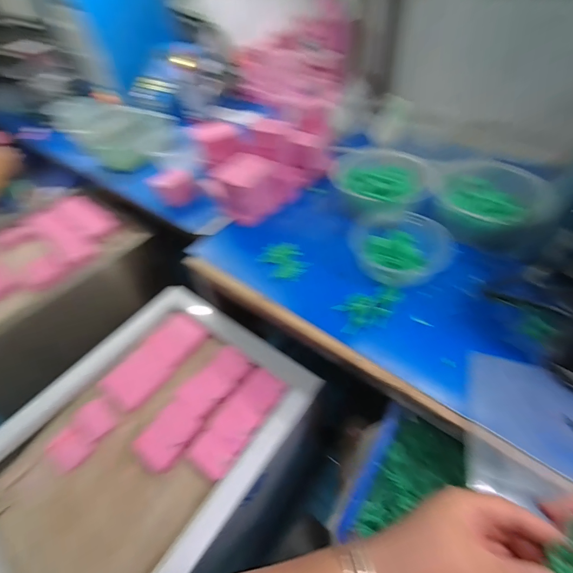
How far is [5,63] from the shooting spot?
88.3 cm

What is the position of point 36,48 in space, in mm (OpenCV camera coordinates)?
(-692, -657, 854)

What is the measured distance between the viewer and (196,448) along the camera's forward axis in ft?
1.62

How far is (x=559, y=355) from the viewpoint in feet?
1.19

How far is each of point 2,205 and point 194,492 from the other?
111.1 cm

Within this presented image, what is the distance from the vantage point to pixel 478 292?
1.486 feet

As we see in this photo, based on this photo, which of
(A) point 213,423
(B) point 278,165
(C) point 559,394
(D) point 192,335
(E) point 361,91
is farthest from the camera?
(E) point 361,91

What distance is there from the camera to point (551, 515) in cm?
21.7

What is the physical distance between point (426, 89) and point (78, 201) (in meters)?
1.02

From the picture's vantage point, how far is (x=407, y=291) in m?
0.45

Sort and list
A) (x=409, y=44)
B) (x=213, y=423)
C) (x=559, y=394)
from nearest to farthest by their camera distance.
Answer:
(x=559, y=394) → (x=213, y=423) → (x=409, y=44)

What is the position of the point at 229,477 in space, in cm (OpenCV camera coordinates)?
(-8.5, 28.1, 45.3)

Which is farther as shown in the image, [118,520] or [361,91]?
[361,91]

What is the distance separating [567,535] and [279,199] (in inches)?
21.91

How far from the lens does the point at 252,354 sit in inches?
23.41

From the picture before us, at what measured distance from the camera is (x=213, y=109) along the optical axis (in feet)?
3.25

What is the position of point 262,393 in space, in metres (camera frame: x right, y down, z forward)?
(-0.044, 0.191, 0.549)

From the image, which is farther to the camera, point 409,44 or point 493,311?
point 409,44

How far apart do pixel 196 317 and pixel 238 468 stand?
0.32 metres

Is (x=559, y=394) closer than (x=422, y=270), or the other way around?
(x=559, y=394)

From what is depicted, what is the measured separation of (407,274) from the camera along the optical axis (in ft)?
1.49

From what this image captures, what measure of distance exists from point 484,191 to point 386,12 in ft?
1.65

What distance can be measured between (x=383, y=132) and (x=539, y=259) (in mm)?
462
